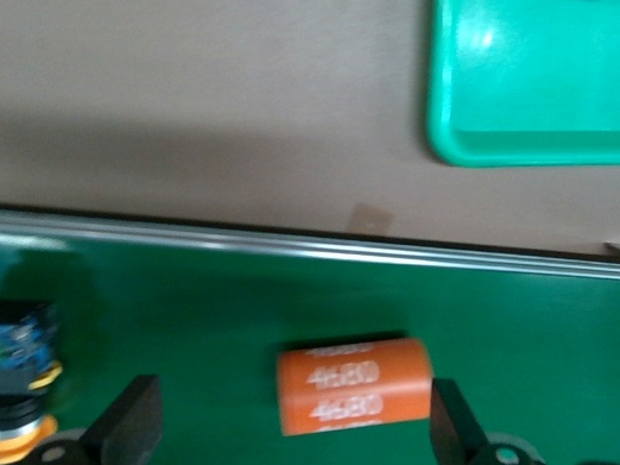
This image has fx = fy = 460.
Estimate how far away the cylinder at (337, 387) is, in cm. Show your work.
Actual span ≈ 8.4 cm
Opposite edges: (280, 394), (431, 376)
Span in pixels = √((431 - 280)² + (394 - 376)²) = 152 px
Depth = focal length · actual span / span in pixels = 460 · 8.4 / 152 = 25.4 cm
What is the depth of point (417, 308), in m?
0.27
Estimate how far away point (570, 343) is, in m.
0.29
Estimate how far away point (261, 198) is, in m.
0.31
